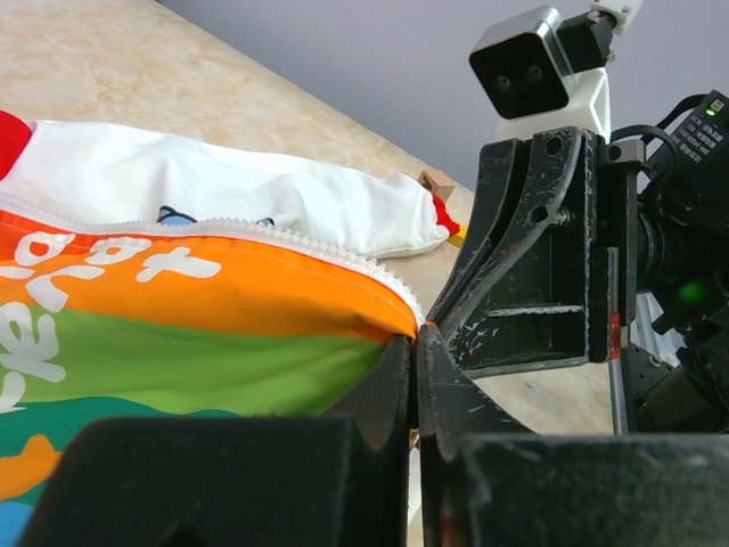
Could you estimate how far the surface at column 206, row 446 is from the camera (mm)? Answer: It's about 34 mm away.
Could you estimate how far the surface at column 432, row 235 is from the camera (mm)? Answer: It's about 468 mm away.
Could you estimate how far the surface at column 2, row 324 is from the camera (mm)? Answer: It's about 174 mm away.
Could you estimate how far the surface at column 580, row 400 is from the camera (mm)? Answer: It's about 405 mm away.
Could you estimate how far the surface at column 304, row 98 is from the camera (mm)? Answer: It's about 623 mm away.
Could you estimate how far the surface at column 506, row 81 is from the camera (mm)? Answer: It's about 233 mm away.
